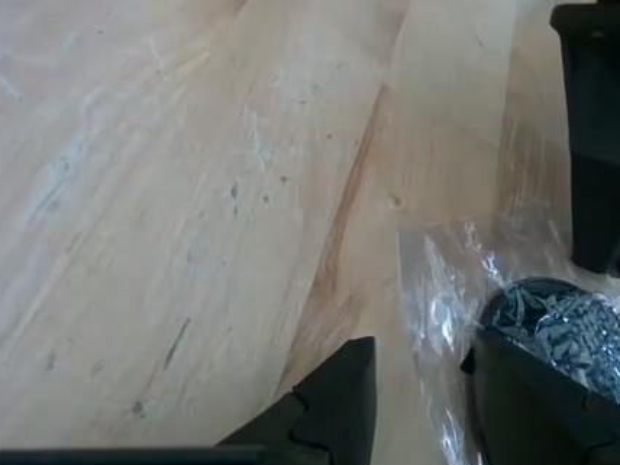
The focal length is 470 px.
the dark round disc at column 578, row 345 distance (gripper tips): 5.4cm
